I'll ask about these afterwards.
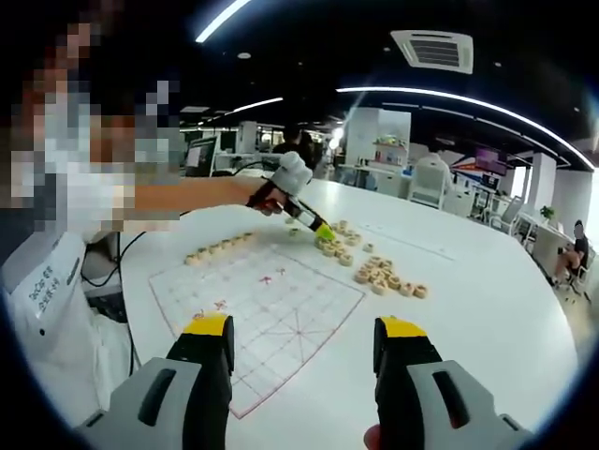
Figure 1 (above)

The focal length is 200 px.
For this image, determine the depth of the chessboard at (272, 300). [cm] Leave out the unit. 26.7
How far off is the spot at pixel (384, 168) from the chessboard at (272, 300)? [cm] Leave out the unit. 406.2
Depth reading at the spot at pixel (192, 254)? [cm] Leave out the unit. 33.5
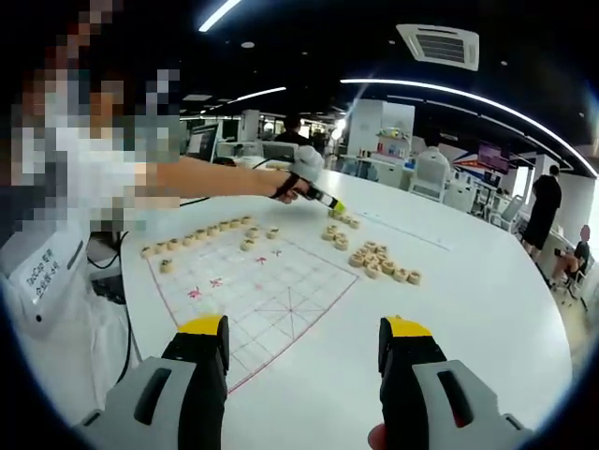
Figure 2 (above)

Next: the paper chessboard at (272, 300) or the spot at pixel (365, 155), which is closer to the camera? paper chessboard at (272, 300)
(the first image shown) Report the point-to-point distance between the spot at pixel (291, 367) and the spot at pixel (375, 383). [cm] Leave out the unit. 9.1
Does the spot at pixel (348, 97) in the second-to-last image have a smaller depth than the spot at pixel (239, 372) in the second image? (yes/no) no
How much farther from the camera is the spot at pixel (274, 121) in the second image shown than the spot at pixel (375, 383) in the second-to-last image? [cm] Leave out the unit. 485.0
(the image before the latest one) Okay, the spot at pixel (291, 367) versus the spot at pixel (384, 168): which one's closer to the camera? spot at pixel (291, 367)
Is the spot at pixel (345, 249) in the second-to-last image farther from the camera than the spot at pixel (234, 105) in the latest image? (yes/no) no
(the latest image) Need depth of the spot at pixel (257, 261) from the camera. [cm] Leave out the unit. 31.3
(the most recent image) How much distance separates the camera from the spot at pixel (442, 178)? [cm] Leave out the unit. 198.0
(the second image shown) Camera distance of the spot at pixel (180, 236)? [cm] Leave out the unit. 35.5
